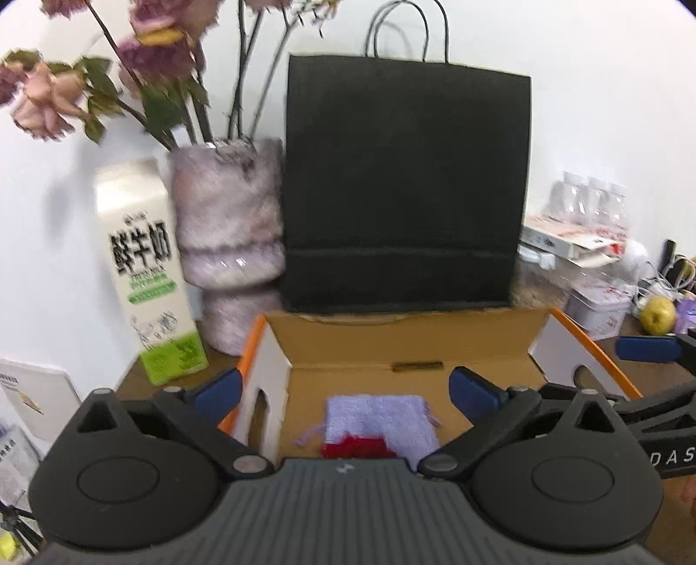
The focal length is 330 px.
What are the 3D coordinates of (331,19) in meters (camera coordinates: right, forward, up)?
(-0.018, 0.304, 0.341)

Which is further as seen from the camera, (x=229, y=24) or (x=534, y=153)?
(x=534, y=153)

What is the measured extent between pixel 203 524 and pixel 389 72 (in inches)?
13.18

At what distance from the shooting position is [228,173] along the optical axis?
26.9 cm

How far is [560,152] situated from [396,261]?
34.2cm

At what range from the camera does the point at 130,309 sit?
266 millimetres

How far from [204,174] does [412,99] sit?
207 millimetres

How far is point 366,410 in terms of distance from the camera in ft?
0.910

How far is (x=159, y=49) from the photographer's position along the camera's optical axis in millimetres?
152

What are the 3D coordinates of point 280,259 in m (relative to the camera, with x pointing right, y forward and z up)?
(-0.068, 0.329, 0.032)

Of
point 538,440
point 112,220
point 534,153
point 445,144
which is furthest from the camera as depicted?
point 534,153

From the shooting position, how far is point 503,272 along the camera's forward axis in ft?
1.102

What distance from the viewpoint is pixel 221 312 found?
1.122 feet

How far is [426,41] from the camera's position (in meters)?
0.321

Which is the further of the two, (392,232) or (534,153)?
(534,153)

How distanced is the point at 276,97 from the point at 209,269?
8.86 inches

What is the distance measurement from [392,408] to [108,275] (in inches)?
18.62

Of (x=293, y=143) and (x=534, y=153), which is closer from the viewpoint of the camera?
(x=293, y=143)

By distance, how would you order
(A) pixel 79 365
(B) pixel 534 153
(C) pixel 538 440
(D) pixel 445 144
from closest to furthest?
(C) pixel 538 440
(D) pixel 445 144
(B) pixel 534 153
(A) pixel 79 365

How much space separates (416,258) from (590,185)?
357 millimetres

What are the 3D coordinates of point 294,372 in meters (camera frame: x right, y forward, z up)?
(-0.055, 0.336, -0.088)

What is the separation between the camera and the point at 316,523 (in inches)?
1.71

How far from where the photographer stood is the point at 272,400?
270mm
